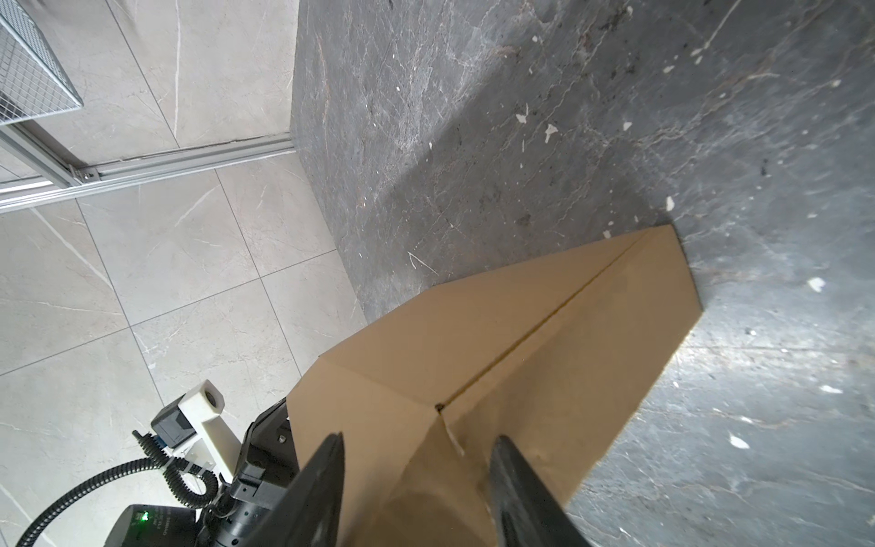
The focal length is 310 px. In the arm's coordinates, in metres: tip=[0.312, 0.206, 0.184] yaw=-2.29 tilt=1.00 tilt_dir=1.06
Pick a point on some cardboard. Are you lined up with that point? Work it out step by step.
Cardboard: pixel (530, 352)
Going straight down, the gripper lands at: (416, 450)
Offset right in the image: about 0.000 m
Offset up in the image: about 0.011 m
Image right, in the arm's axes = (cos(yaw), sin(yaw)) = (cos(-2.29), sin(-2.29)) = (-0.659, -0.752)
Image up, in the arm's axes = (-sin(yaw), cos(yaw)) = (0.752, -0.659)
Move = offset right * image right + offset up * image up = 0.000 * (-0.659, -0.752) + 0.011 * (0.752, -0.659) = (0.008, -0.007) m
New position = tip + move = (0.312, 0.206) + (0.008, -0.007) = (0.320, 0.199) m
Distance to move = sqrt(0.008^2 + (-0.007)^2) = 0.011 m
Lined up (within 0.02 m)? 0.011 < 0.02, so yes
